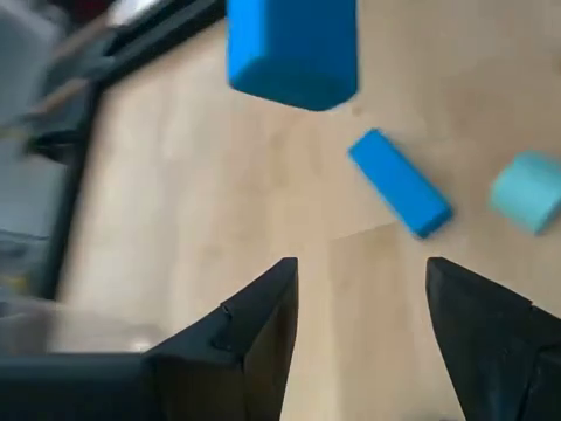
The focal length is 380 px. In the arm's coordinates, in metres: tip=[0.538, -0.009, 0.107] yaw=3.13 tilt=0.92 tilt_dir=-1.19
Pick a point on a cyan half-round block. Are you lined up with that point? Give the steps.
Cyan half-round block: at (535, 187)
Going straight down, the gripper lands at: (444, 337)
Offset right in the picture ≈ 0.057 m
Offset up in the picture ≈ 0.061 m
Picture right, in the arm's axes = (cos(yaw), sin(yaw)) = (cos(3.13), sin(3.13)) = (-1.000, 0.012)
Picture up, in the arm's axes = (-sin(yaw), cos(yaw)) = (-0.012, -1.000)
Move = offset right * picture right + offset up * picture up = 0.057 * (-1.000, 0.012) + 0.061 * (-0.012, -1.000) = (-0.058, -0.060) m
Goal = tip + move = (0.538, -0.009) + (-0.058, -0.060) = (0.480, -0.069) m
Length of the move = sqrt((-0.058)^2 + (-0.060)^2) = 0.083 m
Lined up (within 0.02 m)? 0.083 >= 0.02, so no
